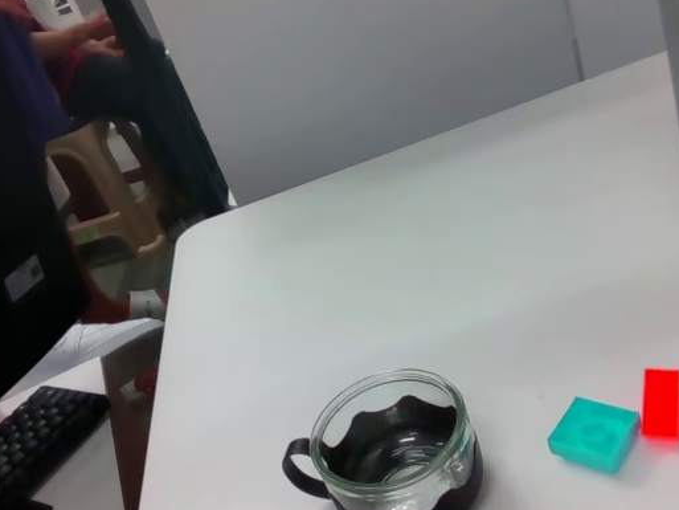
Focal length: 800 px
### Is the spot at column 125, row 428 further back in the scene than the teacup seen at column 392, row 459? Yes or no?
Yes

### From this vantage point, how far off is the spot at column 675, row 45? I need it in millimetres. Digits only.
376

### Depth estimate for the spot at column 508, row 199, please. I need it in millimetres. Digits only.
592

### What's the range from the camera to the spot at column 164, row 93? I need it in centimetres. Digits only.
113.4

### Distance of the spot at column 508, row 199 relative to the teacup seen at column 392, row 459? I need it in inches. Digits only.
10.2

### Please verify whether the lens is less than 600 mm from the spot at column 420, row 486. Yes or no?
Yes

